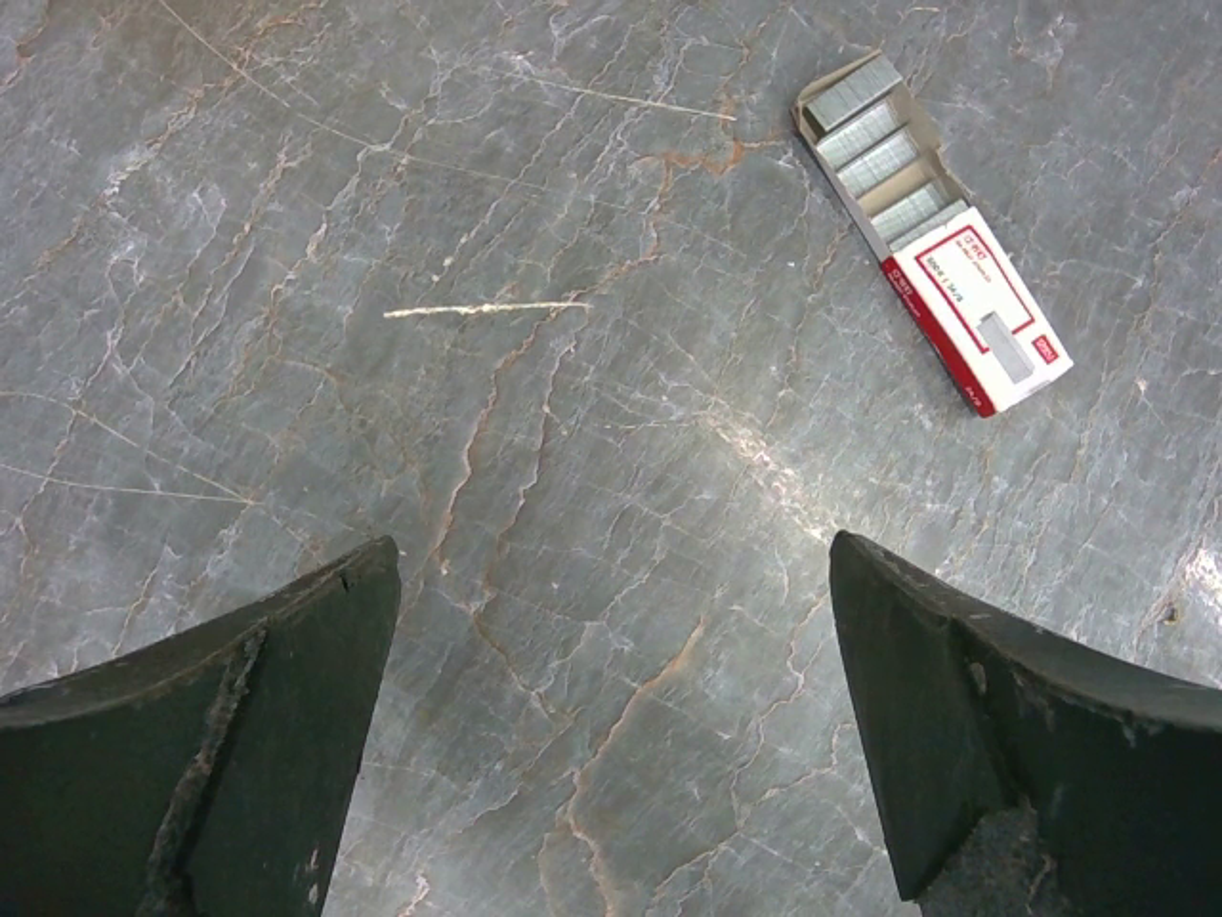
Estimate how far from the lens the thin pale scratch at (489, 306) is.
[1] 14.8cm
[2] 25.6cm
2
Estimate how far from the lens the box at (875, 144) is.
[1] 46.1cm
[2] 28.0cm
2
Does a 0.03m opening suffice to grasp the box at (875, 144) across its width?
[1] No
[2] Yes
1
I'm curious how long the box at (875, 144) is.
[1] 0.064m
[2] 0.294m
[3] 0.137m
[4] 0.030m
3
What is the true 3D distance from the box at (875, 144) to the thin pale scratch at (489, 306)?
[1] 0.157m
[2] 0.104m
1
